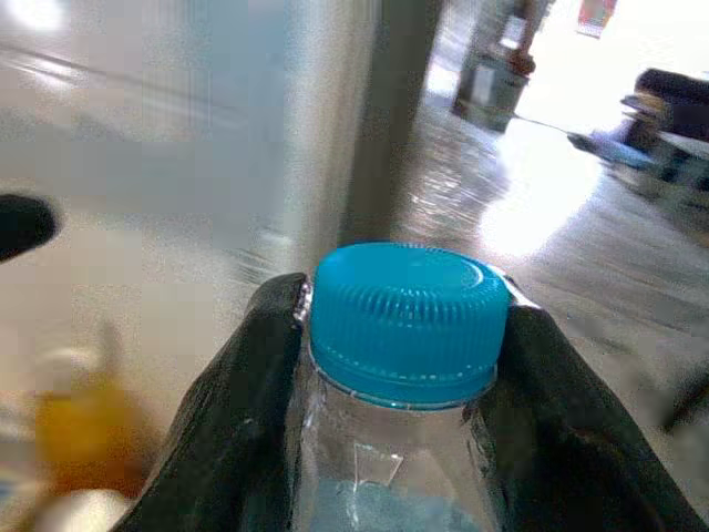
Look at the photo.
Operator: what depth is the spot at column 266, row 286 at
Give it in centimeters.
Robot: 8.6 cm
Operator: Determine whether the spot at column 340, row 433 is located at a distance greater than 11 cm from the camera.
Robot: nope
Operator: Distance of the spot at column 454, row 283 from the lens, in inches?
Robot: 2.7 in
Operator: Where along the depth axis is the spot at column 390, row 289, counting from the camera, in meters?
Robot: 0.064 m
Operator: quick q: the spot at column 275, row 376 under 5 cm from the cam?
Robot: nope
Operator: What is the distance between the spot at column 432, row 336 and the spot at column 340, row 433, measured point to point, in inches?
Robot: 1.1 in
